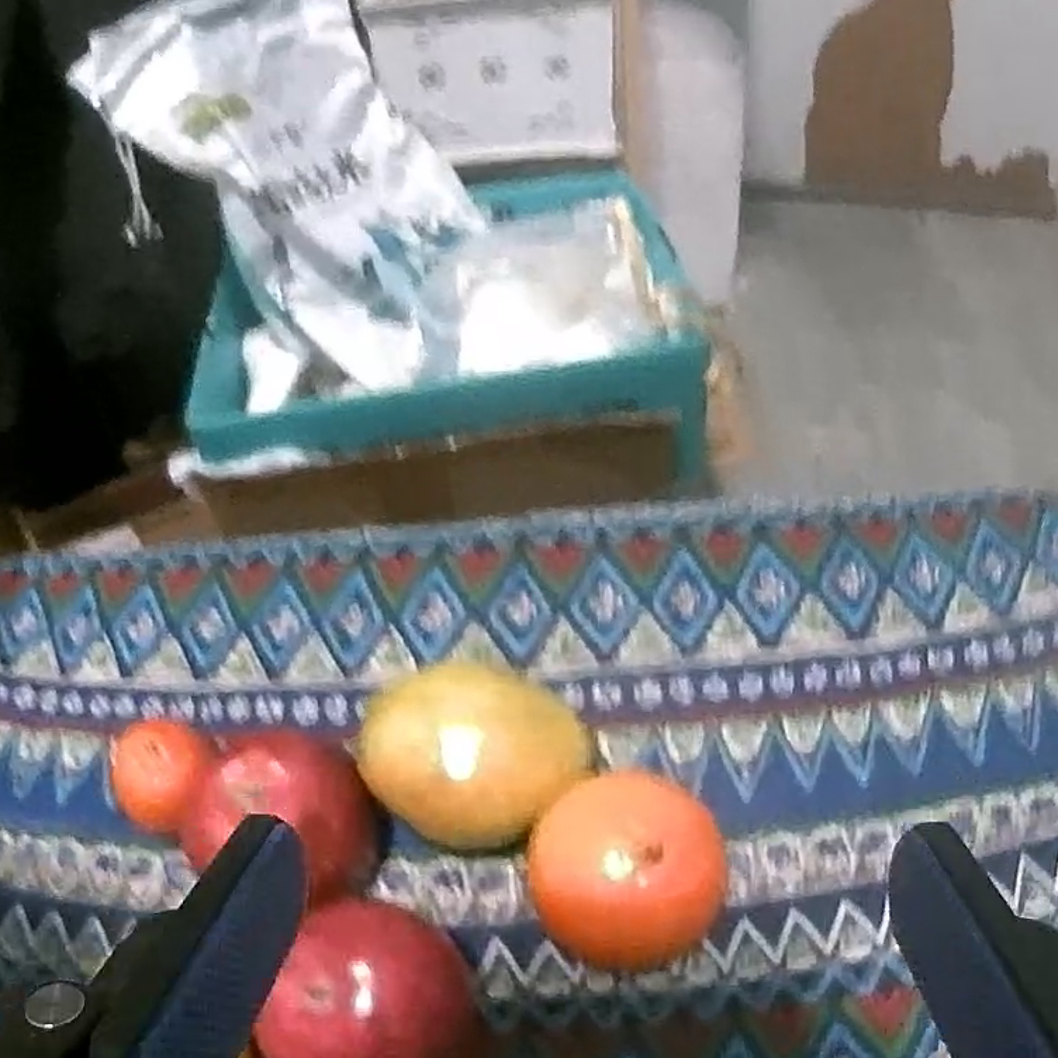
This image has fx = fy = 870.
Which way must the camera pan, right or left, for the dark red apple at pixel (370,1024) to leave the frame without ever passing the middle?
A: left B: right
B: right
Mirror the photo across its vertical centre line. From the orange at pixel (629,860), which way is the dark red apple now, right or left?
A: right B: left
A: right
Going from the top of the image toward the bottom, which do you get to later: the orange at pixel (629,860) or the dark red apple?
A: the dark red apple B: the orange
A: the dark red apple
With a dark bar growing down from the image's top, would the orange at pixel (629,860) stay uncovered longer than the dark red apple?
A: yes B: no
B: no
